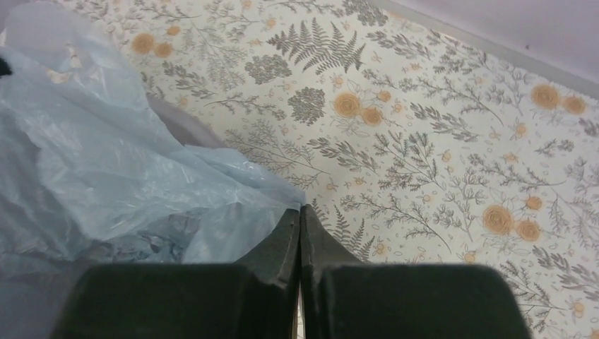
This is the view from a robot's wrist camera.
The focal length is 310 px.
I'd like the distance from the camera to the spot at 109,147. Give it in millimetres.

about 186 mm

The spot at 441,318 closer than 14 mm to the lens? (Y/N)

N

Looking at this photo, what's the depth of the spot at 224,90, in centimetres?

about 47.9 cm

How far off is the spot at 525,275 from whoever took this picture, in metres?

about 0.390 m

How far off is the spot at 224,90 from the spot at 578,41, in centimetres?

about 50.6 cm

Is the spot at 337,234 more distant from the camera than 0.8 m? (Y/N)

N

